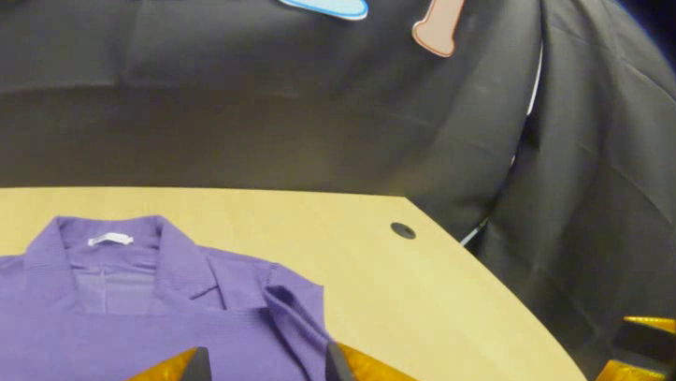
Q1. How far does the spot at (501,80) lie from the point of view of this shot in inches?
A1. 27.9

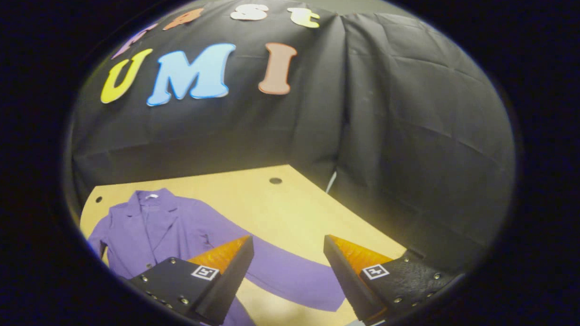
Q2. How far does the table located at (280,212) lie from the point of view of this shot in inches?
A2. 16.7

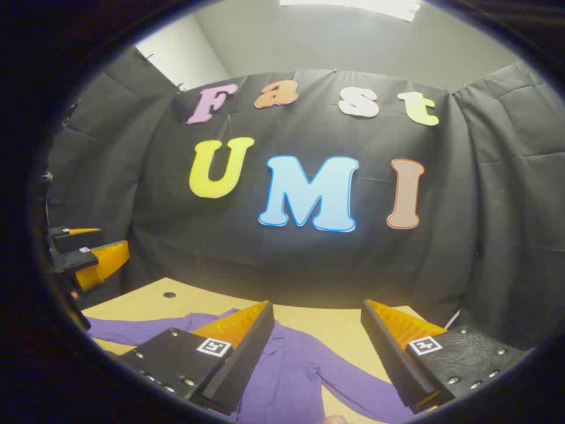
Q3. How far does the spot at (327,161) lie from the point of view of this shot in inches?
A3. 25.9

